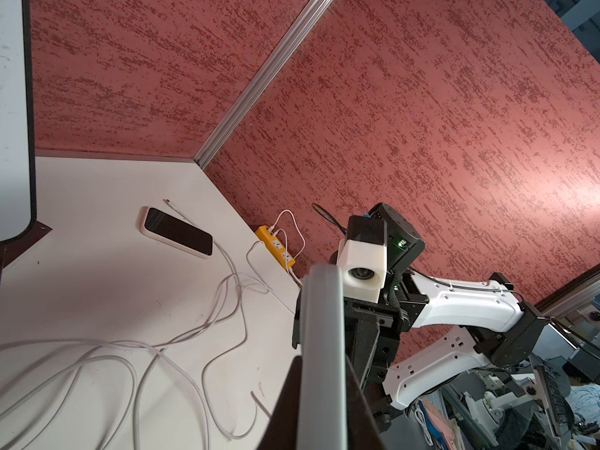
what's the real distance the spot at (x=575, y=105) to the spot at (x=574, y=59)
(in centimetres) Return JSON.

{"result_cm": 10.2}

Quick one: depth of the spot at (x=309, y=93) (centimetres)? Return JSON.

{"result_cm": 76.1}

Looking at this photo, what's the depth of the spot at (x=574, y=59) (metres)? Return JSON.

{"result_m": 0.559}

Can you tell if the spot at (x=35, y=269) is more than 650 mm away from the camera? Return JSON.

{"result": false}

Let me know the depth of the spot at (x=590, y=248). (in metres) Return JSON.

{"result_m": 0.611}

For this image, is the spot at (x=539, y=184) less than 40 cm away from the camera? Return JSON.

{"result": false}

